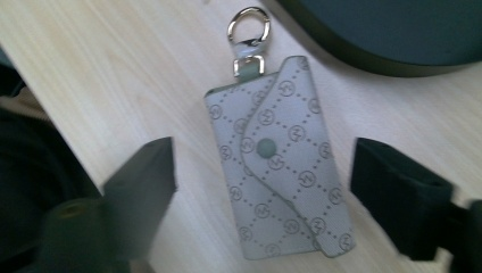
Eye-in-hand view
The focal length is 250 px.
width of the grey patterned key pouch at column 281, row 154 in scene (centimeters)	6.0
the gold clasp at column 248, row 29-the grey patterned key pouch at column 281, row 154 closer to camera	grey patterned key pouch
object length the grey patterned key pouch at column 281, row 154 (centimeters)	9.9
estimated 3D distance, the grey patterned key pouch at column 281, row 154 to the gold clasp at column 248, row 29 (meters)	0.084
